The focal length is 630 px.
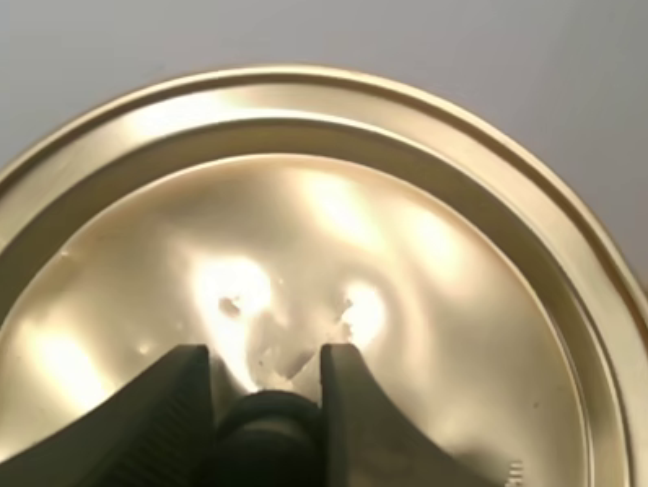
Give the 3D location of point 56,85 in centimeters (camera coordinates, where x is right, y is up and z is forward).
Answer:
(-12.5, 7.4, 29.3)

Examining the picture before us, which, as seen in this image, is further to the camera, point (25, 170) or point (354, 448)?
point (25, 170)

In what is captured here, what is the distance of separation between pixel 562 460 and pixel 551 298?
35 mm

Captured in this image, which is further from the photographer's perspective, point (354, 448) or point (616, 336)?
point (616, 336)

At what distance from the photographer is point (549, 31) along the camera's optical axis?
15.91 inches

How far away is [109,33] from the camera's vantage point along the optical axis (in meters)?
0.291

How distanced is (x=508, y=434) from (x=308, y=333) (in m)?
0.049

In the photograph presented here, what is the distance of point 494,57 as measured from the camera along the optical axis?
396mm

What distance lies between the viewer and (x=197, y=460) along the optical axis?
113mm

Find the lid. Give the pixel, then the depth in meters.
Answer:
[453,280], 0.143 meters

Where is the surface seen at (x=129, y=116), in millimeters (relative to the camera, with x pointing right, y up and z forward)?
(-43, 29, 141)

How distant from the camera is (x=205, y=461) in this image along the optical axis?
0.111 metres

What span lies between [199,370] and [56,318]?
46mm

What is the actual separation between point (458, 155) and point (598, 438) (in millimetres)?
68

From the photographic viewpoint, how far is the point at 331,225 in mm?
144

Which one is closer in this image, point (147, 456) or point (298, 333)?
point (147, 456)

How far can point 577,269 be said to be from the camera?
136 millimetres

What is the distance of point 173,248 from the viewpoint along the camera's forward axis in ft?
0.473
